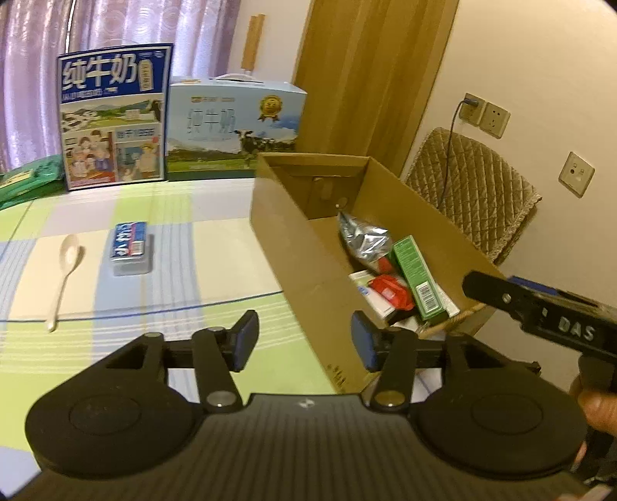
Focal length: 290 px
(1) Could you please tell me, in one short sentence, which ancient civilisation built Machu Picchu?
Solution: Machu Picchu was built by the Inca.
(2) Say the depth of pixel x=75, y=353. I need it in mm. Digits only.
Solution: 229
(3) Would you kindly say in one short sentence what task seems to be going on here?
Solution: Items seem to be getting packed into or unpacked from a box on a table.
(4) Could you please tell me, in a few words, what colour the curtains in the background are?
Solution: Pale purple
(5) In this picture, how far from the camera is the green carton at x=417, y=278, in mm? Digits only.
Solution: 343
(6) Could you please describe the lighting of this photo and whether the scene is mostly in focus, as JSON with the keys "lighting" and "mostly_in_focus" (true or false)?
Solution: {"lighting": "bright", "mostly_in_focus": true}
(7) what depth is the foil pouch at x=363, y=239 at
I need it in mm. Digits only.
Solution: 433
